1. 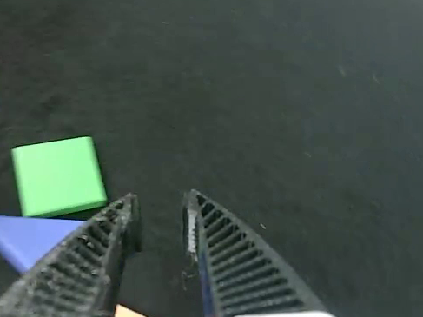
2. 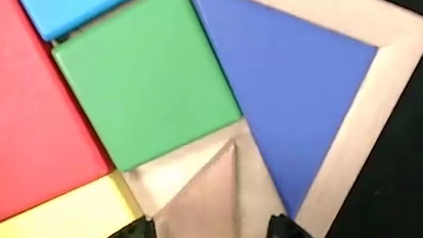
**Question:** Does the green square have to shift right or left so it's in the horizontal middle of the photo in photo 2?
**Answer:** Right.

